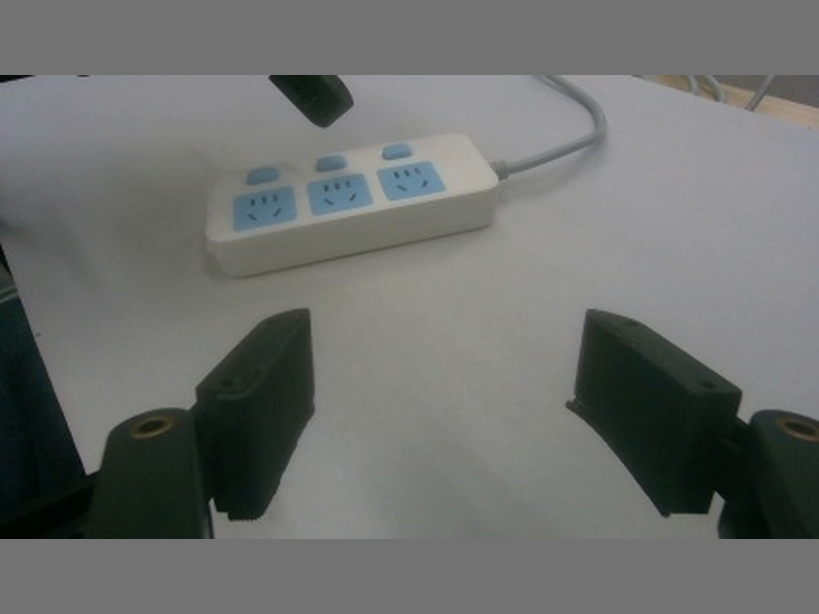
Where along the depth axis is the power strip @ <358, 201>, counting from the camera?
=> 9.1 inches
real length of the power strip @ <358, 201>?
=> 6.4 inches
